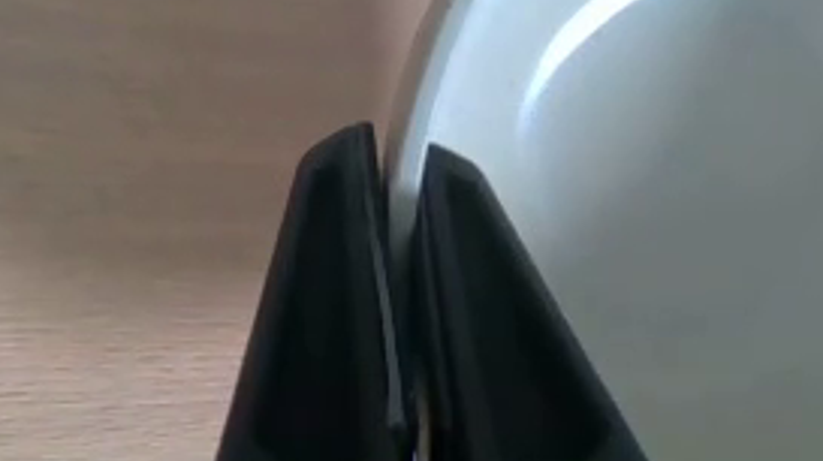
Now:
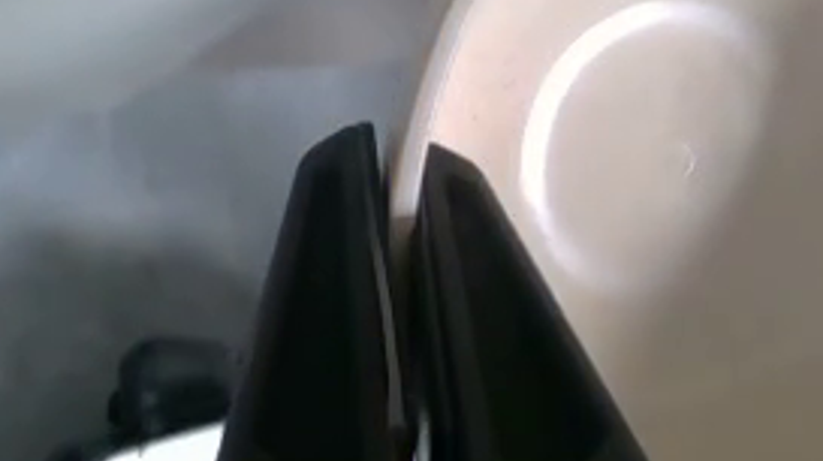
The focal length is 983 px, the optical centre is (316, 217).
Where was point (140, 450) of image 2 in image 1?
out of view
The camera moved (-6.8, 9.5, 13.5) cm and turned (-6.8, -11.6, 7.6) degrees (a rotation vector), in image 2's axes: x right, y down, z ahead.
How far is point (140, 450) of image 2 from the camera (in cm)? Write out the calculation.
In image 1: out of view, so can't triangulate
Depth by eye ~ 55.8 cm
